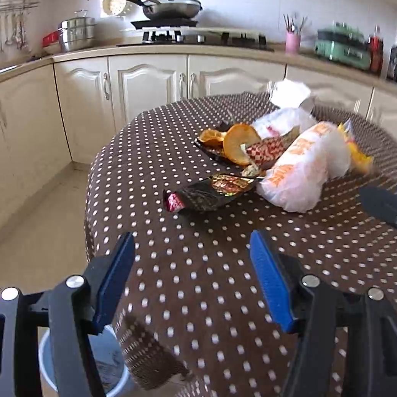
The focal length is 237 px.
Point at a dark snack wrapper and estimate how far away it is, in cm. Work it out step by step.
Pixel: (209, 193)
Edge pixels: (165, 207), (260, 178)
Apparent span = √((260 - 165)² + (207 - 178)²) = 99 px
Actual span ≈ 9.3 cm
Depth = focal length × actual span / apparent span = 237 × 9.3 / 99 = 22.3 cm
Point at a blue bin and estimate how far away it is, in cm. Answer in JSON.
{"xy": [109, 367], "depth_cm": 52.9}
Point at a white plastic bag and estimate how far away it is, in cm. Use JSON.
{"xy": [305, 164], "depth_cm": 19.6}
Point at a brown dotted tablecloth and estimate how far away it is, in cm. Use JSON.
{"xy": [209, 287], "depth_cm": 14.2}
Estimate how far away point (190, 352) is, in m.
0.109
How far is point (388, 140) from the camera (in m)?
0.358
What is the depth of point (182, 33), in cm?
104.5
